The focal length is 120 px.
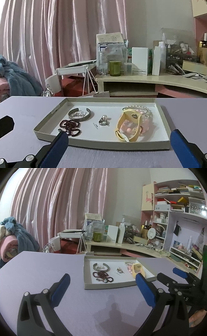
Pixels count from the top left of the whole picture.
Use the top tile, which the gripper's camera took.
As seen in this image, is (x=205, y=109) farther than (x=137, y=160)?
Yes

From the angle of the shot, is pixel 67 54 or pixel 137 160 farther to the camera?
pixel 67 54

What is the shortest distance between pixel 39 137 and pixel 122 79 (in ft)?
1.878

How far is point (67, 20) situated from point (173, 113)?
1152mm

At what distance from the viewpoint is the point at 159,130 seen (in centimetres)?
24.0

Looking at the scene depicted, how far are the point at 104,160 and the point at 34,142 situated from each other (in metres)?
0.176

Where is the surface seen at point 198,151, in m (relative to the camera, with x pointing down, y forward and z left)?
(0.046, 0.055, -0.064)

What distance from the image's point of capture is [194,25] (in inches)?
34.53

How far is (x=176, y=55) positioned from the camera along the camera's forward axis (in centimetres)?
87.5

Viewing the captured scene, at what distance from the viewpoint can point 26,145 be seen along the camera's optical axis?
8.75 inches

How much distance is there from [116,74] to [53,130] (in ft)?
1.886

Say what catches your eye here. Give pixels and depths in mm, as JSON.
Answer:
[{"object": "yellow watch", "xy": [130, 124], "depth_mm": 277}, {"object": "shallow tray", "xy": [100, 145], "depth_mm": 204}]

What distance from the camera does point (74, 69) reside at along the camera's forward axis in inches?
28.75

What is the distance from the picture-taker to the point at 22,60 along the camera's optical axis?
3.889 feet

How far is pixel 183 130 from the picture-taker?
0.226 meters

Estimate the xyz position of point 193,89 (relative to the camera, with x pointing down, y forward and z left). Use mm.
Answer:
(23, 599, -543)

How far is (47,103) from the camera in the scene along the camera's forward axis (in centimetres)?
45.0

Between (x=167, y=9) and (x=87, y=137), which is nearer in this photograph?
(x=87, y=137)
